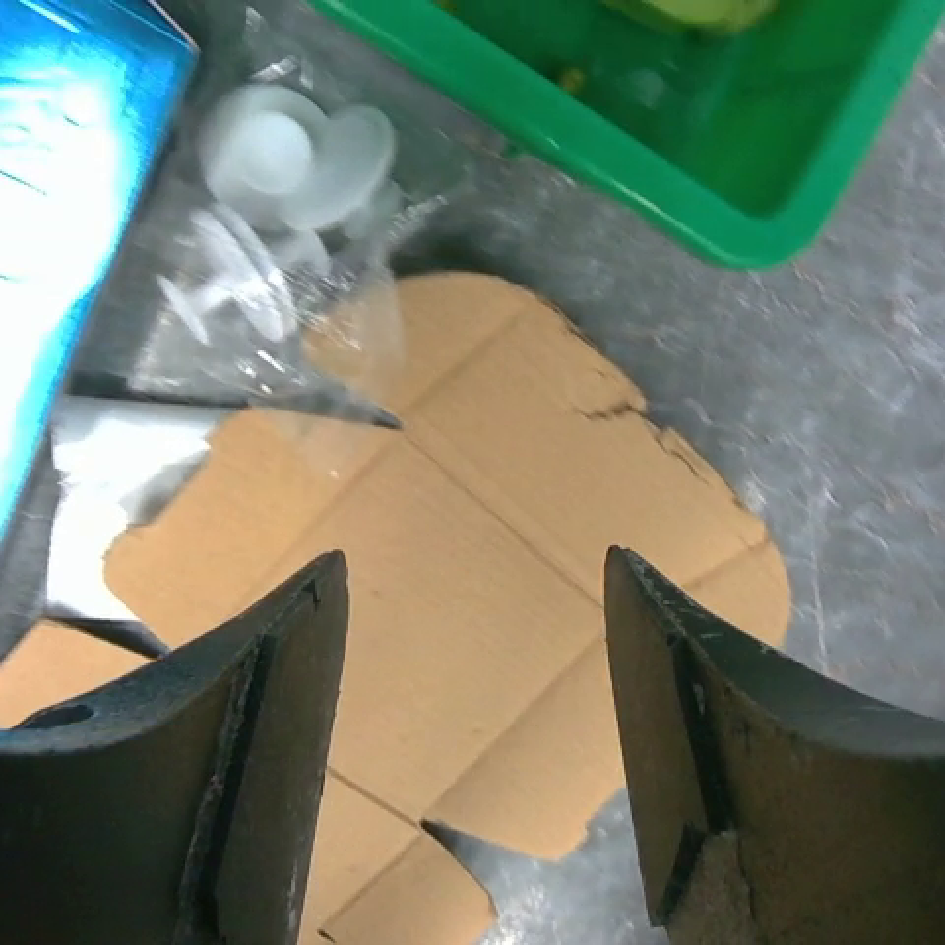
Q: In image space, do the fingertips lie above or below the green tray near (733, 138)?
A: Below.
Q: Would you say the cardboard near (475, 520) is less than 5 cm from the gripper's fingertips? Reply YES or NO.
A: NO
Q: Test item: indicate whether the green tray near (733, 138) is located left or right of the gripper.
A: Right.
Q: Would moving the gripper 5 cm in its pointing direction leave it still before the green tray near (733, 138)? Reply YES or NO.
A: YES
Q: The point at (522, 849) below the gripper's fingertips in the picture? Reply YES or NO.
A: YES.
